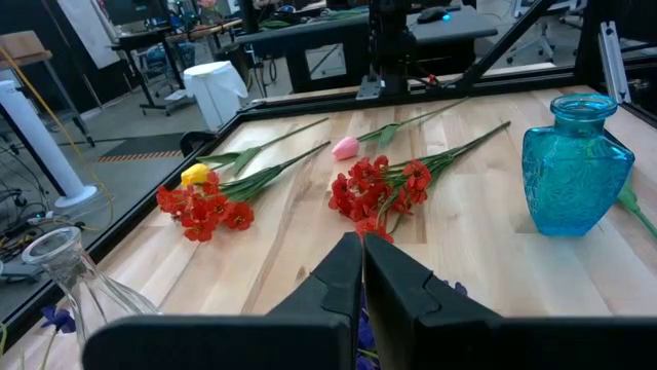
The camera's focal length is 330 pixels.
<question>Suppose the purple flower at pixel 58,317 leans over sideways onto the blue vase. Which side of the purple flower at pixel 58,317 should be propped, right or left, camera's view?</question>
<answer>right</answer>
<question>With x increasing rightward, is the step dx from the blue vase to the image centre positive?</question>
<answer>no</answer>
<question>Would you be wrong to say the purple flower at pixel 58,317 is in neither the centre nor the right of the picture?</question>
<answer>no</answer>
